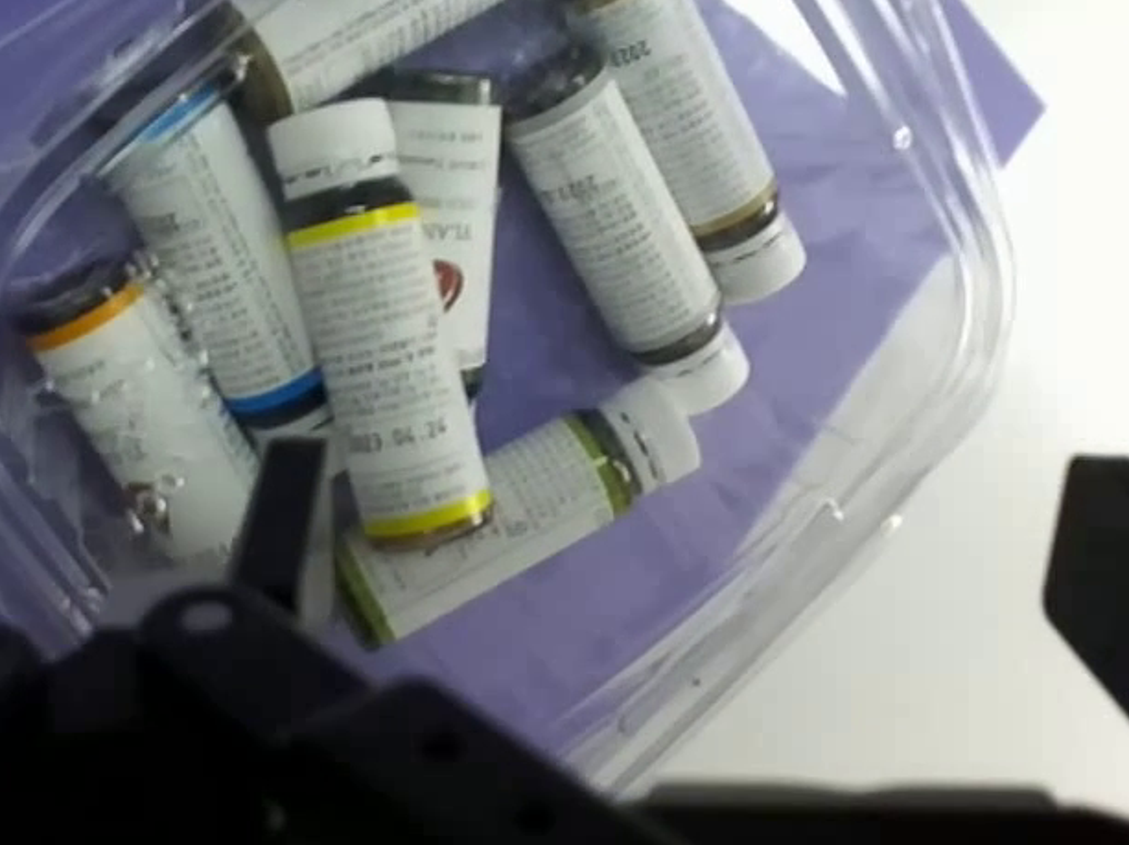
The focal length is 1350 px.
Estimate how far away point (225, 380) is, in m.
0.241
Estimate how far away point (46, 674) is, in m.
0.113
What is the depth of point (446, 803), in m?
0.086
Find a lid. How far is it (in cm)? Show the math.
Location: (336, 138)
Opposite edges: (272, 161), (392, 132)
Span in the image = sqrt((392 - 272)^2 + (161 - 132)^2) = 123 px
Actual span ≈ 2.1 cm
Depth = focal length * actual span / span in the image = 1350 * 2.1 / 123 = 23.0 cm
